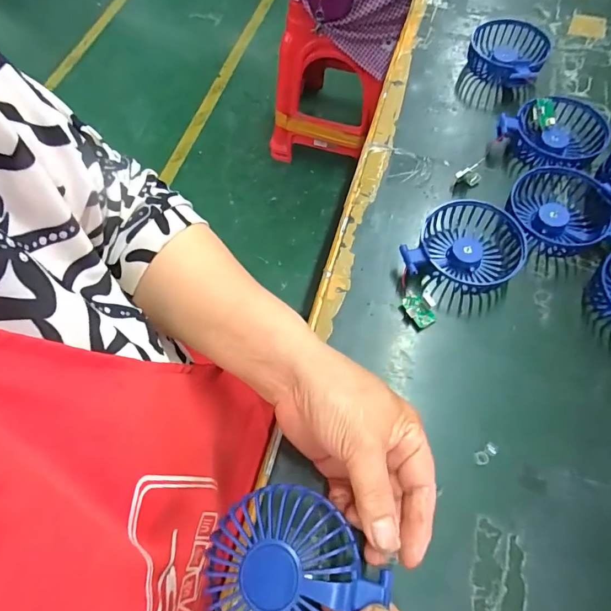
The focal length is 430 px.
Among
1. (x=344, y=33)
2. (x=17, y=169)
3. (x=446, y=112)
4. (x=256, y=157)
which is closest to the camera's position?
(x=17, y=169)

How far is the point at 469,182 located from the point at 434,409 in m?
0.236

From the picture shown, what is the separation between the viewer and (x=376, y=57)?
39.30 inches

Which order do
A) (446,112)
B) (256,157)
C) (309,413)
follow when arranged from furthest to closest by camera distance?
(256,157)
(446,112)
(309,413)

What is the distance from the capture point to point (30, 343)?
0.618 ft

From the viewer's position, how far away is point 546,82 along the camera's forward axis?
0.497 m

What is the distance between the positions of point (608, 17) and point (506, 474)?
58.7cm

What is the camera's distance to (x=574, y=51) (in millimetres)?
512

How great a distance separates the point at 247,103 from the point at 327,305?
123.9 cm

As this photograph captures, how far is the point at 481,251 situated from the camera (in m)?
0.391

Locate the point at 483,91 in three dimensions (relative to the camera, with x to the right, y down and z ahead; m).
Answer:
(0.212, -0.256, 0.505)

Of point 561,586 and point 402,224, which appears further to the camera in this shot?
point 402,224

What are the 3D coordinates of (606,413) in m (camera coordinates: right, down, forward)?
(0.234, 0.083, 0.337)

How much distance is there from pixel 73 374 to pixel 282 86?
113.0cm

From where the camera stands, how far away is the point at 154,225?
305mm

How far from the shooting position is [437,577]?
299 millimetres

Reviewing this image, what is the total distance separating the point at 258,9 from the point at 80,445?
6.047ft

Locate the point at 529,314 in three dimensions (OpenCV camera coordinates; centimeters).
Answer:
(19.6, 0.8, 37.7)

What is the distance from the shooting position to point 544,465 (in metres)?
0.325

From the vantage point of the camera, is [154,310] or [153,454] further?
[154,310]

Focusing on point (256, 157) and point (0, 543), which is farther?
point (256, 157)

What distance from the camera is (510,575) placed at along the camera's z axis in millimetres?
296

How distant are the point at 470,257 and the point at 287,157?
3.485ft
